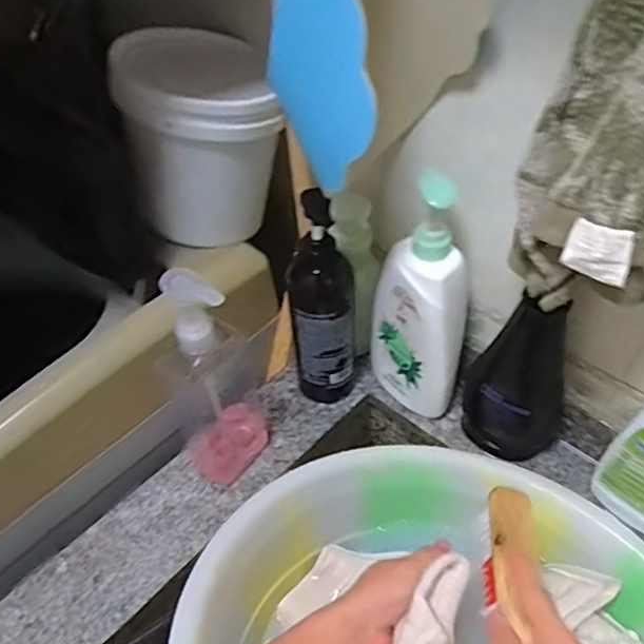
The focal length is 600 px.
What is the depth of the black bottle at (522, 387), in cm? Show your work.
Edge pixels: (525, 291), (515, 462)
Physical size: about 17.0 cm
Apparent size = sqrt((525 - 515)^2 + (462 - 291)^2) = 171 px
Depth = focal length * physical size / apparent size = 600 * 17.0 / 171 = 59.6 cm
